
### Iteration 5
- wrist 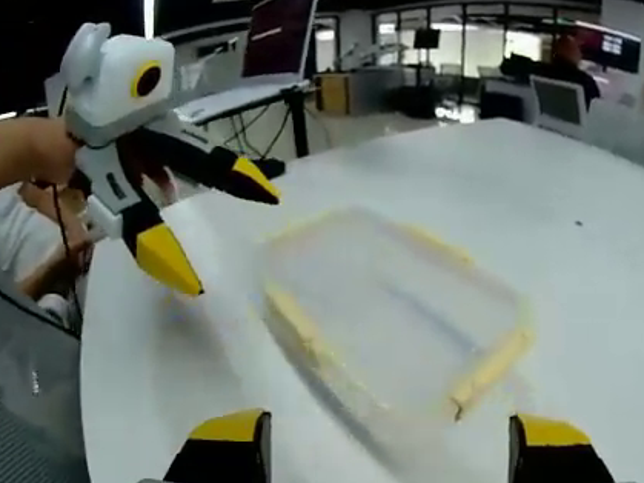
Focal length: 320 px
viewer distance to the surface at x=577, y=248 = 29 cm
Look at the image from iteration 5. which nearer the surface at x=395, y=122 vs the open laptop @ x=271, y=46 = The open laptop @ x=271, y=46
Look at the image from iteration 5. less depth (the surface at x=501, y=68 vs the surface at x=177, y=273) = The surface at x=177, y=273

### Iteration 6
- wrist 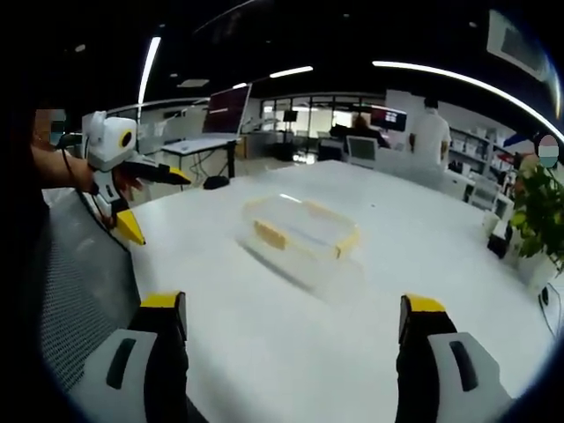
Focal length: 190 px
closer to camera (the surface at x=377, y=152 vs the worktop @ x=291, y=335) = The worktop @ x=291, y=335
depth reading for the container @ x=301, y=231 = 36 cm
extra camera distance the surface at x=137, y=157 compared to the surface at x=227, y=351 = 7 cm
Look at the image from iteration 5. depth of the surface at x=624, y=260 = 25 cm
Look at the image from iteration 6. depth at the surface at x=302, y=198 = 54 cm
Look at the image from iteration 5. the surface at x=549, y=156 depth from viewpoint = 58 cm
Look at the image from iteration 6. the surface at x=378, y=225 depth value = 41 cm
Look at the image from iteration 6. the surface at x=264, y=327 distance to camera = 18 cm
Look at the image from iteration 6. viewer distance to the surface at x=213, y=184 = 58 cm
